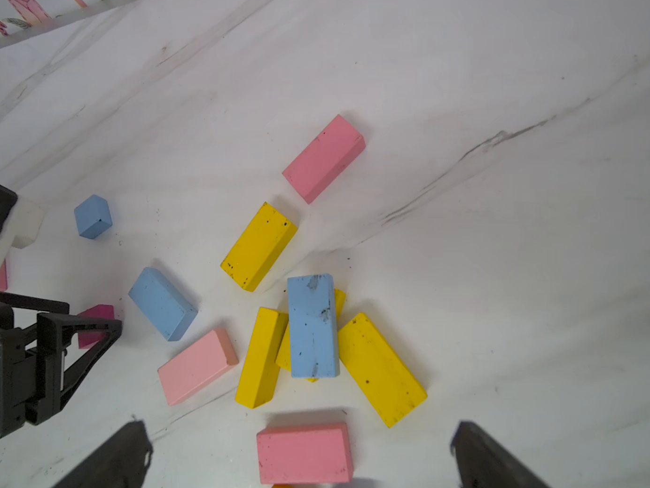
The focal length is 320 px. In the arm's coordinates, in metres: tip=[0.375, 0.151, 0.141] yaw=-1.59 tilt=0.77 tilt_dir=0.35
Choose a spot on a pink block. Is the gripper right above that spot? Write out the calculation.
Pink block: pixel (303, 455)
Spot straight below the gripper: (361, 393)
Error right in the picture ≈ -0.036 m
Error up in the picture ≈ -0.036 m
Picture right, in the arm's axes = (cos(yaw), sin(yaw)) = (cos(-1.59), sin(-1.59)) = (-0.019, -1.000)
Picture up, in the arm's axes = (-sin(yaw), cos(yaw)) = (1.000, -0.019)
Move = error right × picture right + error up × picture up = -0.036 × (-0.019, -1.000) + (-0.036) × (1.000, -0.019) = (-0.035, 0.037) m
Goal = tip + move = (0.375, 0.151) + (-0.035, 0.037) = (0.340, 0.188) m
Distance to move = √((-0.035)² + 0.037²) = 0.051 m
Lined up (within 0.02 m)? 0.051 ≥ 0.02, so no
